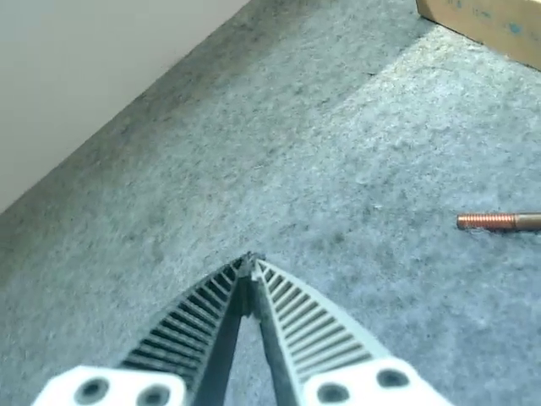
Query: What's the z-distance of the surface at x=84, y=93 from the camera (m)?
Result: 0.434 m.
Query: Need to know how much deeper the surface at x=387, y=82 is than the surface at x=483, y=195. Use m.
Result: 0.071 m.
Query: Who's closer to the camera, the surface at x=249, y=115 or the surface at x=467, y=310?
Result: The surface at x=467, y=310.
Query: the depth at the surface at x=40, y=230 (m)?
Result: 0.427 m.
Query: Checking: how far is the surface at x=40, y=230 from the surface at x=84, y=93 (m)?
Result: 0.162 m.
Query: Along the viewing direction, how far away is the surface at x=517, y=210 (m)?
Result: 0.215 m.
